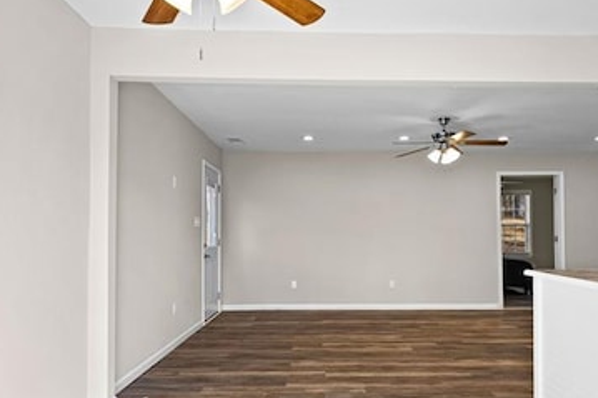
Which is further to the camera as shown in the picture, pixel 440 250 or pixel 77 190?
pixel 440 250

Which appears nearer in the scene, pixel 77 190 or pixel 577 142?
pixel 77 190

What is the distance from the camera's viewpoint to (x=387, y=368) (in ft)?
13.3

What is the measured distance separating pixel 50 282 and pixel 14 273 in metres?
0.33

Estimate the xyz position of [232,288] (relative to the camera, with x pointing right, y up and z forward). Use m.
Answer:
(-0.99, -1.37, 7.46)

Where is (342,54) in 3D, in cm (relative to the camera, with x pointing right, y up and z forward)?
(29, 93, 330)

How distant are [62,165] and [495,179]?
6395 millimetres

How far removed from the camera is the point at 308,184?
25.1ft

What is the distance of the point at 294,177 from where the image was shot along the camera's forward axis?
25.1 ft

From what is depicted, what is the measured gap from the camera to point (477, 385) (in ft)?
11.6

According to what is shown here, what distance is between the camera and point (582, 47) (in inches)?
129

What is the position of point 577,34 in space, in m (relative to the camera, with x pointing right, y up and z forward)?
(1.82, 1.06, 3.25)

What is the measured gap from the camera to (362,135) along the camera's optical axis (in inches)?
250

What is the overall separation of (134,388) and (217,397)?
67 cm

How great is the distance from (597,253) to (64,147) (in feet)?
25.0

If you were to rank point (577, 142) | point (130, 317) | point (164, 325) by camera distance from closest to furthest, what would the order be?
point (130, 317) → point (164, 325) → point (577, 142)

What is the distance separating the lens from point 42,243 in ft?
8.58

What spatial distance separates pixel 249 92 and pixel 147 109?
0.89 metres

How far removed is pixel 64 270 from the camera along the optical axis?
9.28ft

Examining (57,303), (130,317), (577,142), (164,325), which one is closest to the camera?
(57,303)

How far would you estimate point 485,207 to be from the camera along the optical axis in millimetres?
7521

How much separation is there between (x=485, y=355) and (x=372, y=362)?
43.0 inches

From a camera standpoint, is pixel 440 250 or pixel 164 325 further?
pixel 440 250
